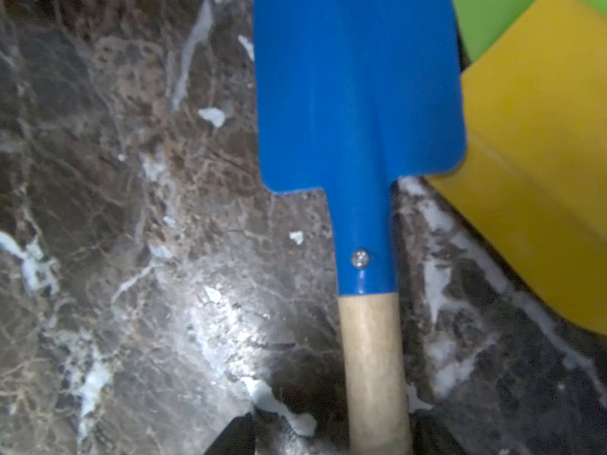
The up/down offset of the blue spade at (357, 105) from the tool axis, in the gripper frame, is 8.8 centimeters up.
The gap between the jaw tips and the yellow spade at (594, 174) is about 9.9 centimeters.
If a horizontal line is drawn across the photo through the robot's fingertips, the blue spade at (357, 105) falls above it.
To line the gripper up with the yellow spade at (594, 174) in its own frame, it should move 6.5 centimeters right and 7.4 centimeters up.
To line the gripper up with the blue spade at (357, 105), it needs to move 0.7 centimeters right.
